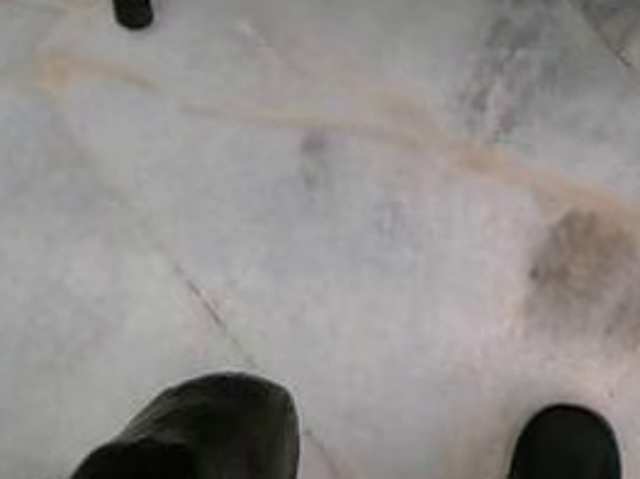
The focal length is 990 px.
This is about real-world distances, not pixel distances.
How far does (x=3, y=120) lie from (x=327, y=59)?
222 millimetres

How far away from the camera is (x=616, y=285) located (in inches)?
24.39

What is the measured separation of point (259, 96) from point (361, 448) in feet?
0.801

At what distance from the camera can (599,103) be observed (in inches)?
25.04

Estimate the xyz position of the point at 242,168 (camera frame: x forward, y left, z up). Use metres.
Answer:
(0.675, 0.049, 0.046)

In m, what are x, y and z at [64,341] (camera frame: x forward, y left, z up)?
(0.683, 0.166, -0.069)

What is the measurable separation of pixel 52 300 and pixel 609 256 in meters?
0.370

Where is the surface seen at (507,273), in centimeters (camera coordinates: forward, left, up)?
(63.5, -12.3, -2.2)

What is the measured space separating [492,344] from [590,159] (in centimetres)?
13.8

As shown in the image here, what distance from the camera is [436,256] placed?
0.645 m

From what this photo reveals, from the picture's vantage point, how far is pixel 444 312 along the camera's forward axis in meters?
0.640

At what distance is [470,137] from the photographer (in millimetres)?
650

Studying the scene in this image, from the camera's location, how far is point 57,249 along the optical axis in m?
0.691

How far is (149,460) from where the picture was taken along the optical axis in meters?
0.076

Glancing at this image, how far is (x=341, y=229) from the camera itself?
659 millimetres

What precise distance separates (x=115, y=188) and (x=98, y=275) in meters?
0.059

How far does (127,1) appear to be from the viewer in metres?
0.677

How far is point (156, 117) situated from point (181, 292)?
11.9 cm
